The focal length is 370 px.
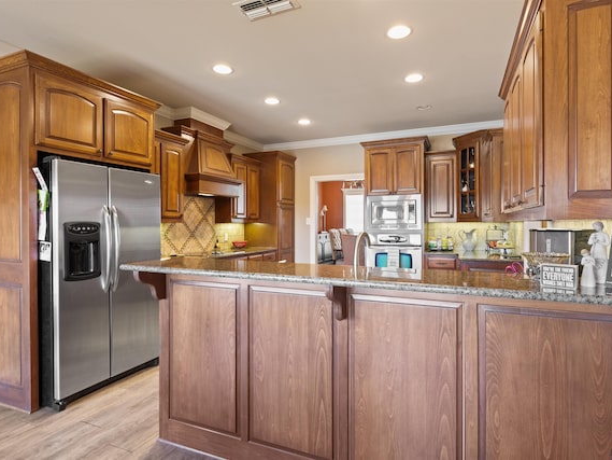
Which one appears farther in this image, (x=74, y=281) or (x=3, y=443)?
(x=74, y=281)

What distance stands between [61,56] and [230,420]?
3142mm

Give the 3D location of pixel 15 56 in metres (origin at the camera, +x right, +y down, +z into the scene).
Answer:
(-1.94, -1.16, 2.55)

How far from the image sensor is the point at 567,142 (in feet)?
4.85

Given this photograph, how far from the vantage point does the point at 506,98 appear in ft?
8.36

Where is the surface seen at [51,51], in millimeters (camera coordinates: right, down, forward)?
(-2039, -1430, 3050)

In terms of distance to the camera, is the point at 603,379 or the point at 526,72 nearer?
the point at 603,379

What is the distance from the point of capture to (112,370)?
10.0ft

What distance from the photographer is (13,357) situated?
270 centimetres

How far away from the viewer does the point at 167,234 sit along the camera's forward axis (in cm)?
450

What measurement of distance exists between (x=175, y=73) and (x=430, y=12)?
7.39 feet

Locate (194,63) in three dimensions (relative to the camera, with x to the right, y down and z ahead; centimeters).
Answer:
(-96, -143, 324)

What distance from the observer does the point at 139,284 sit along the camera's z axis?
129 inches

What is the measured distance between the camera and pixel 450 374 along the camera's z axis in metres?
1.56

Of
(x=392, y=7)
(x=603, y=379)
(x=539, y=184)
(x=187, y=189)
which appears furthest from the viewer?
(x=187, y=189)

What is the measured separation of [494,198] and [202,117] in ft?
12.2

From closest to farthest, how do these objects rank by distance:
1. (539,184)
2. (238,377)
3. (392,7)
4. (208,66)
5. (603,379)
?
(603,379)
(539,184)
(238,377)
(392,7)
(208,66)

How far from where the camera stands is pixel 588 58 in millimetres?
1437

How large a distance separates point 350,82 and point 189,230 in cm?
272

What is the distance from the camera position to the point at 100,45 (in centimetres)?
294

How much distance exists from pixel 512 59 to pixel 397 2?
796 mm

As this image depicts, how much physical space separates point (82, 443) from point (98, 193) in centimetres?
170
